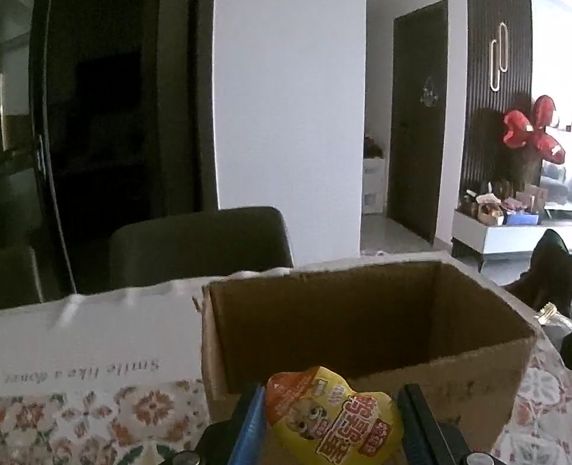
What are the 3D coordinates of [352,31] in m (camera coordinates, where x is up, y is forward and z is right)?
(0.826, 1.307, 0.237)

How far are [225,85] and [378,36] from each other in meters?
2.891

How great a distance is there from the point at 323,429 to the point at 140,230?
0.672 meters

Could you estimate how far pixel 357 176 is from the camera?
1504 millimetres

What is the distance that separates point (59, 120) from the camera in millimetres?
1297

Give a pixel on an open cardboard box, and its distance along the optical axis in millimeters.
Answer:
(366,329), 347 millimeters

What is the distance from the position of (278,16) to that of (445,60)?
73.10 inches

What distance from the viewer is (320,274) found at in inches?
12.65

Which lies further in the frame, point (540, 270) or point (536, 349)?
point (540, 270)

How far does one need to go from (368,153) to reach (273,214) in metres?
3.215

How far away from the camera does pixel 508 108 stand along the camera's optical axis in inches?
90.98

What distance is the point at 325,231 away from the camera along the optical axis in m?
1.550

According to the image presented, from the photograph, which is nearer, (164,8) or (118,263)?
(118,263)

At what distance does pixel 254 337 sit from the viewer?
327 mm

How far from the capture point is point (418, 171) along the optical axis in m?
3.080

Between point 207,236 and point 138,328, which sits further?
point 207,236

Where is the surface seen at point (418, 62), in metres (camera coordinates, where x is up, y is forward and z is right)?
(1.586, 2.901, 1.120)

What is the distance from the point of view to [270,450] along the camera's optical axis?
0.626 feet

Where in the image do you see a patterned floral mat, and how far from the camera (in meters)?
(39, 449), 0.287 meters
